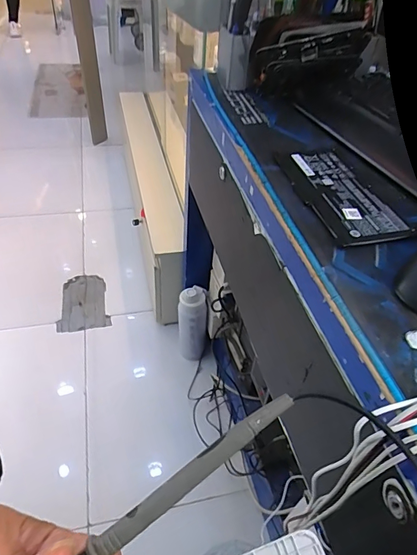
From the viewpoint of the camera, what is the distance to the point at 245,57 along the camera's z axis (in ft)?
2.176

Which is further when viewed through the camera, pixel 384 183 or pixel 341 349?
pixel 384 183

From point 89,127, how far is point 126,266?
1088 millimetres

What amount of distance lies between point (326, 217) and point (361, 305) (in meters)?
0.122

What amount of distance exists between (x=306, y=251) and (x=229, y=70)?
0.443 meters

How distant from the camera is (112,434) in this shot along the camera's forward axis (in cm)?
110.6

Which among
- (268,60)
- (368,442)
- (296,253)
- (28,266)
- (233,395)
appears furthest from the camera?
(28,266)

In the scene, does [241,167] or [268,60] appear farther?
[268,60]

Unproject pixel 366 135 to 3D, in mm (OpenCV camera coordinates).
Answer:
(229, -205, 584)

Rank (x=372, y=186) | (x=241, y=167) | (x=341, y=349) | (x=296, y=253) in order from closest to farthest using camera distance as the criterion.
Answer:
(x=341, y=349), (x=296, y=253), (x=372, y=186), (x=241, y=167)

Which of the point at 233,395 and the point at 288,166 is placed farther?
the point at 233,395

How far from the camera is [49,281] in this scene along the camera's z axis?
6.531ft

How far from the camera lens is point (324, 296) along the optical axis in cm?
35.9

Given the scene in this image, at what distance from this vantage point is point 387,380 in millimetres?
292

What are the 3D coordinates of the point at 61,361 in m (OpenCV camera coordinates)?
(-0.464, 0.267, 1.280)

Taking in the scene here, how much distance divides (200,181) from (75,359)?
0.724 m

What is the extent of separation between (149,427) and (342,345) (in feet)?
2.895

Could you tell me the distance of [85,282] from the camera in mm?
1456

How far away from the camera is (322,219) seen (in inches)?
16.79

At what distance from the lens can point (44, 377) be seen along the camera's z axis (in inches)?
50.22

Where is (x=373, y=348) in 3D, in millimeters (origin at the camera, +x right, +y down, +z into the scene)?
(128, 55, 313)

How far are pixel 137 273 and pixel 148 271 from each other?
0.685m

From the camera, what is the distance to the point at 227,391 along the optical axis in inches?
40.05
